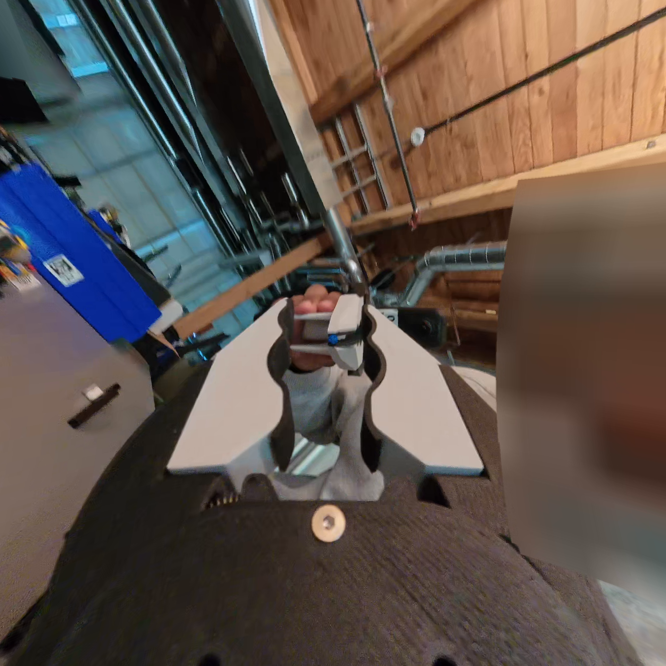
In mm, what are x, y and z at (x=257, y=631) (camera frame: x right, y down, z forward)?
(-11, 42, 39)

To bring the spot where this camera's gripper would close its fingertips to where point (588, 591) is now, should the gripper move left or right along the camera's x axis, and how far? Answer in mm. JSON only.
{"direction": "right", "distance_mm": 42}

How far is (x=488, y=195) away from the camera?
2114 millimetres

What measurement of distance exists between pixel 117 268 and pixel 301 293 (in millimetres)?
4037

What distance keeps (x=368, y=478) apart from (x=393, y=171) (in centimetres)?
336.8

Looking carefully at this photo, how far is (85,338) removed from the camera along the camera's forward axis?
0.419 metres

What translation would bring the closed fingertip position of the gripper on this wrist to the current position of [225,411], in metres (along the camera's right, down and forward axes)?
(-0.029, 0.036, -0.077)

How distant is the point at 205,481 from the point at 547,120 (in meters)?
2.818

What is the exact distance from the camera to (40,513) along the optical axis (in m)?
0.147

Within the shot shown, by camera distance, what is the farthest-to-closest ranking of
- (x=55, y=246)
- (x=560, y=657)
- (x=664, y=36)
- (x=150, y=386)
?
(x=664, y=36) > (x=150, y=386) > (x=55, y=246) > (x=560, y=657)

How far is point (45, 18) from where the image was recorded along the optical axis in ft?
13.679

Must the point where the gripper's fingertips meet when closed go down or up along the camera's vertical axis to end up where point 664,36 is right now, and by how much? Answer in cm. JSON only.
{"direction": "up", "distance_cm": 149.7}

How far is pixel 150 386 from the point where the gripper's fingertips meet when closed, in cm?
56.3

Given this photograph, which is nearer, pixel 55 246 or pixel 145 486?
pixel 145 486

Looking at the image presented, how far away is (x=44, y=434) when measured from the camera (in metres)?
0.193

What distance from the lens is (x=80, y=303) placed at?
1.577 feet

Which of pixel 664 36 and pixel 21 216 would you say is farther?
pixel 664 36

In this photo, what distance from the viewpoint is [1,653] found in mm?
95

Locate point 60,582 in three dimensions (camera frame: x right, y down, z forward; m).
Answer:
(-0.046, 0.042, 0.047)

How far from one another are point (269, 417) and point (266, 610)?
1.54 inches

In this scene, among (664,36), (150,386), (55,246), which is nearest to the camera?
(55,246)

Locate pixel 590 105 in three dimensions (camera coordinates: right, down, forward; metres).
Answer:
(1.605, -1.415, 1.739)

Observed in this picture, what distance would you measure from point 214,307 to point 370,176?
2.340 m

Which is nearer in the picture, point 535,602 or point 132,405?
point 535,602

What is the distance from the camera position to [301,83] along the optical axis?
305.3 cm

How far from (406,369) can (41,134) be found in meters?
7.660

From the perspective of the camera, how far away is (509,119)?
6.766ft
